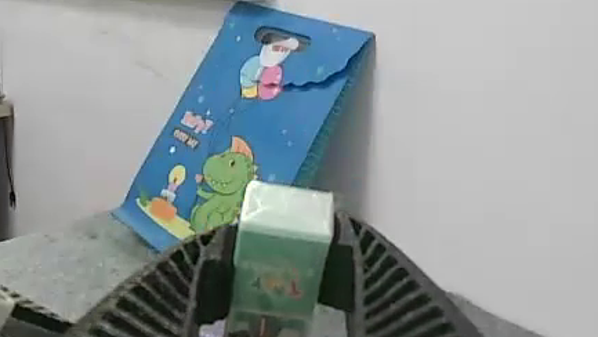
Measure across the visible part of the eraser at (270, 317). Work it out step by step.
Real span ≈ 1.5 cm
Endpoints: (228, 312), (309, 323)
Apparent span = sqrt((309 - 228)^2 + (323 - 312)^2) = 82 px
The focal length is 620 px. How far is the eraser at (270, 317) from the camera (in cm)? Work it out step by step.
Distance = focal length * real span / apparent span = 620 * 1.5 / 82 = 11.3 cm
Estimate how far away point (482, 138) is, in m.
0.507
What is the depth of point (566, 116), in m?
0.458
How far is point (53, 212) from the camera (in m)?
1.073
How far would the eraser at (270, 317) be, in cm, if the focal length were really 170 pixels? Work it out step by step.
Distance = focal length * real span / apparent span = 170 * 1.5 / 82 = 3.1 cm
